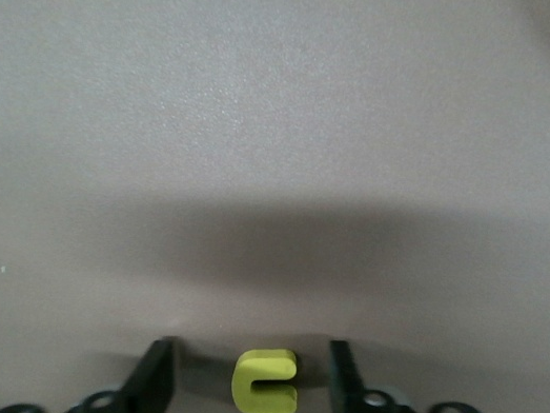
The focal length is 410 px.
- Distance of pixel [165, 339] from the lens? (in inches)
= 6.2
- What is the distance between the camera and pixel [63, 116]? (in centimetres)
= 14.9
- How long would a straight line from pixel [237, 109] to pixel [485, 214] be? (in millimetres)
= 100
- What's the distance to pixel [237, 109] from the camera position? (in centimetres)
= 14.7
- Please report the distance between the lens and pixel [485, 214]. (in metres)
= 0.151
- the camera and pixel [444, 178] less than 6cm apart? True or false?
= false
